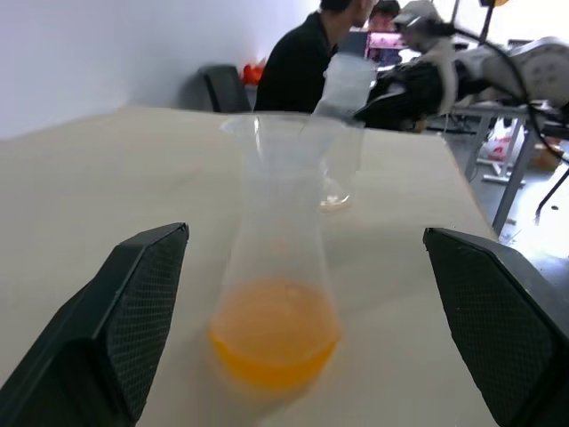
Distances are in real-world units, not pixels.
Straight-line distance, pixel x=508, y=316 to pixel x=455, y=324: 1.9 centimetres.
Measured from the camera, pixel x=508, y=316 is 6.4 centimetres away.
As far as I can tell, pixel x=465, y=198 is 44.7 centimetres from the camera.
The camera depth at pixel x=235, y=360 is 20.3 centimetres.
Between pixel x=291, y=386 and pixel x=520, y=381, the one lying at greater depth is pixel x=291, y=386.
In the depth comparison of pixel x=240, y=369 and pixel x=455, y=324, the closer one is pixel x=455, y=324.
